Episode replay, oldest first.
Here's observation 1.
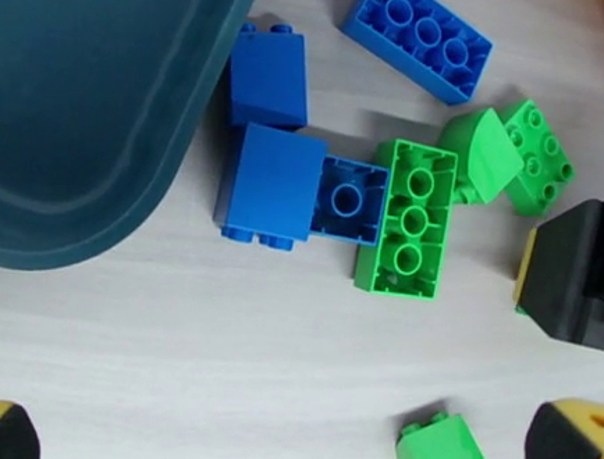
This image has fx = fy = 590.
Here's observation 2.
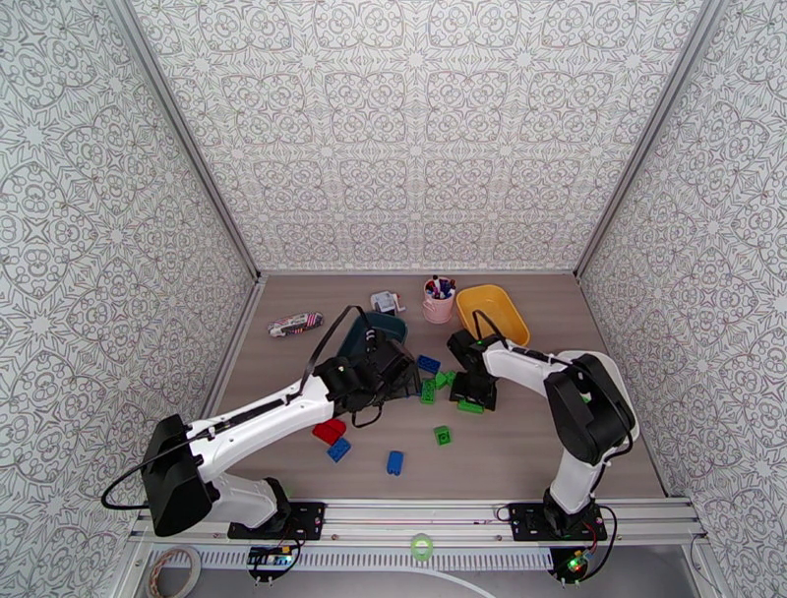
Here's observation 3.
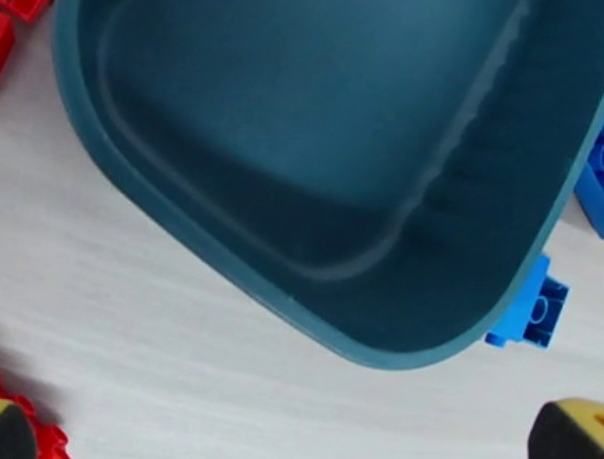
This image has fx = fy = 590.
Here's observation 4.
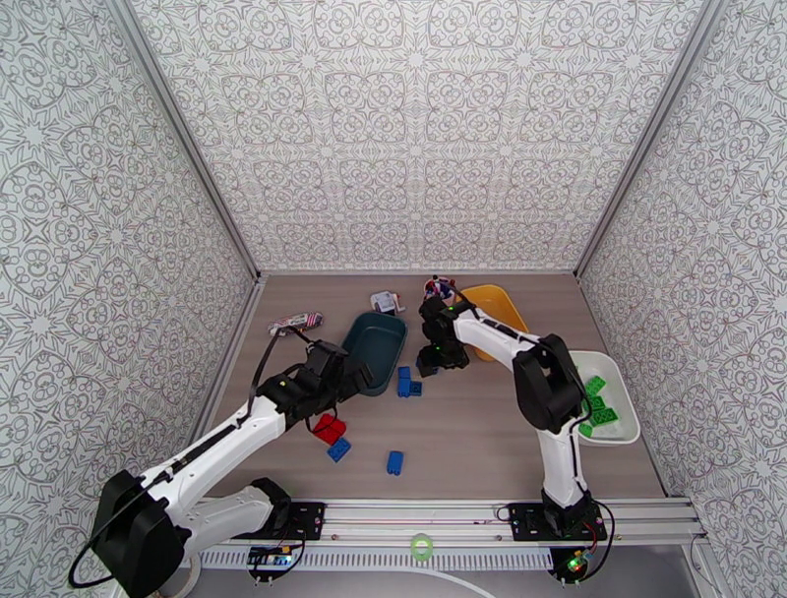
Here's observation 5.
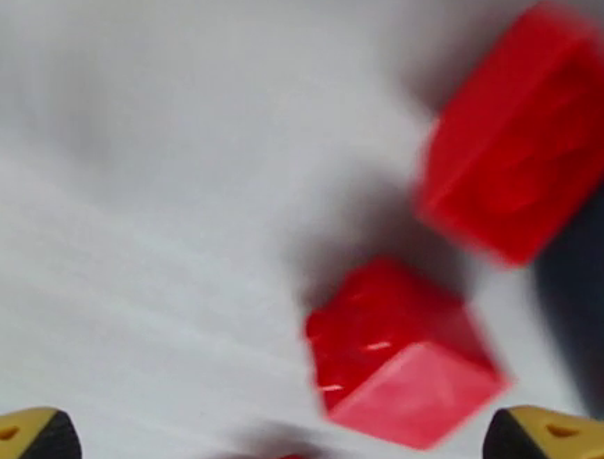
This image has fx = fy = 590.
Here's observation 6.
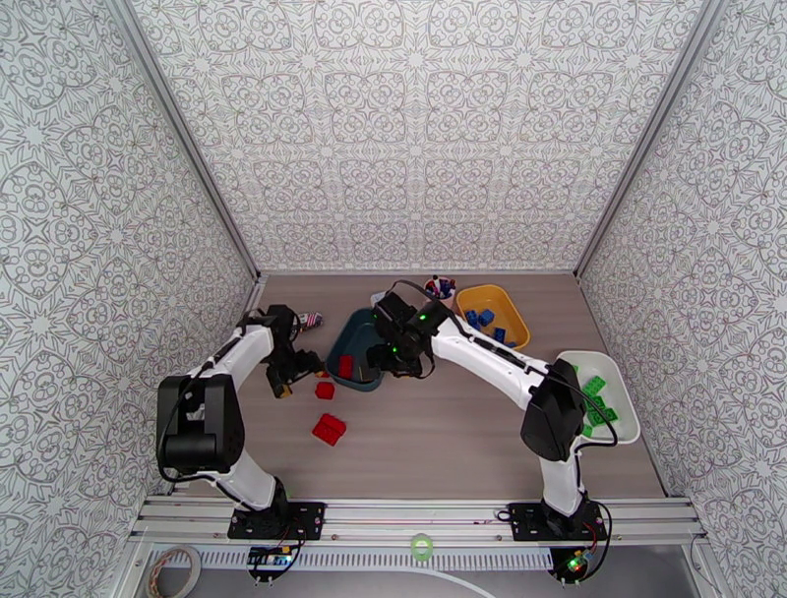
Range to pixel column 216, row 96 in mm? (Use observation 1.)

approx. 237 millimetres

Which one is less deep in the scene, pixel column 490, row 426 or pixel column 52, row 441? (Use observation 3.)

pixel column 52, row 441

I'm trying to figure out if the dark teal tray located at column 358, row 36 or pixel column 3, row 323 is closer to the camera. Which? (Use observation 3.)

pixel column 3, row 323

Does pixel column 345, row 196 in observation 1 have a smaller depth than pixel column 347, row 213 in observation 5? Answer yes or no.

no

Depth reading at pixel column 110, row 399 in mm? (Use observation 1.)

approx. 228 millimetres

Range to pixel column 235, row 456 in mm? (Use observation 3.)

approx. 218 millimetres

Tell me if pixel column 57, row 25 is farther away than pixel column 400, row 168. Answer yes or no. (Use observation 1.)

no

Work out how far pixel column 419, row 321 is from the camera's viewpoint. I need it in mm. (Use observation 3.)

approx. 188 millimetres

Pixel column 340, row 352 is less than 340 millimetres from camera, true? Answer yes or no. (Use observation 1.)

yes

